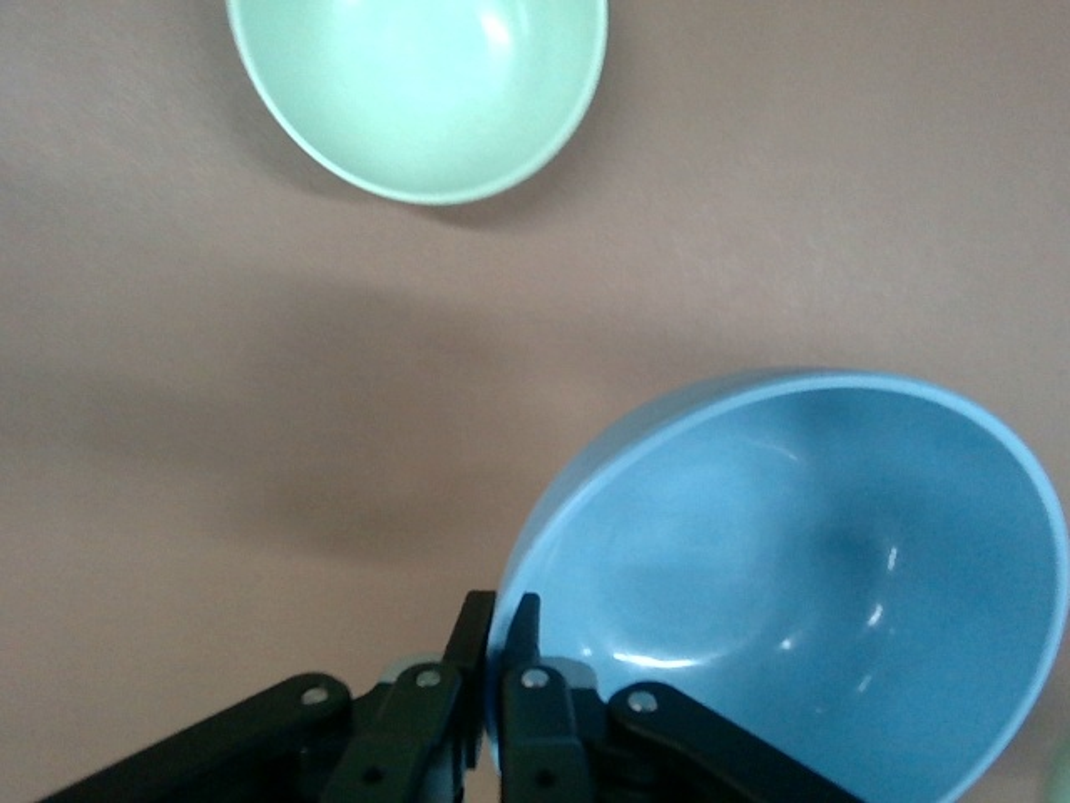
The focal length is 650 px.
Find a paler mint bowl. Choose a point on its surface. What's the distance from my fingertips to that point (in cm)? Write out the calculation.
Where the fingertips would meet: at (499, 653), depth ≈ 16.4 cm
Paler mint bowl: at (418, 82), depth ≈ 27.9 cm
Forward = object depth − fingertip depth = 27.9 − 16.4 = 11.5 cm
Right of the fingertips ≈ -4.2 cm
Down from the fingertips ≈ -20.3 cm
Distance = √(forward² + right² + down²) = √(11.5² + (-4.2)² + (-20.3)²) = 23.7 cm
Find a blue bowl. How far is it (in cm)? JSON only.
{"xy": [803, 567], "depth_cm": 18.4}
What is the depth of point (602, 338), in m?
0.333
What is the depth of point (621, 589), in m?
0.186
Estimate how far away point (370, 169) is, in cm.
26.0
